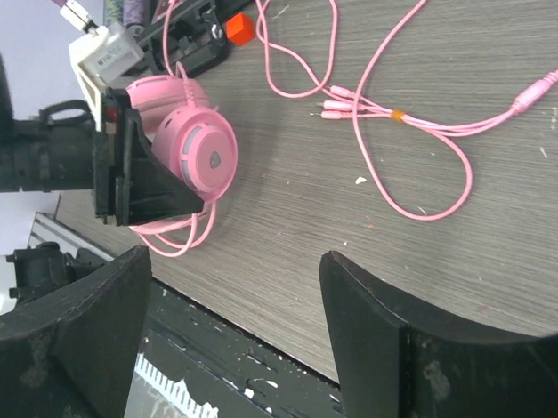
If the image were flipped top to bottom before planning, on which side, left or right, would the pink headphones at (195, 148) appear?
left
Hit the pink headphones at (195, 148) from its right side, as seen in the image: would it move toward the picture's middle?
no
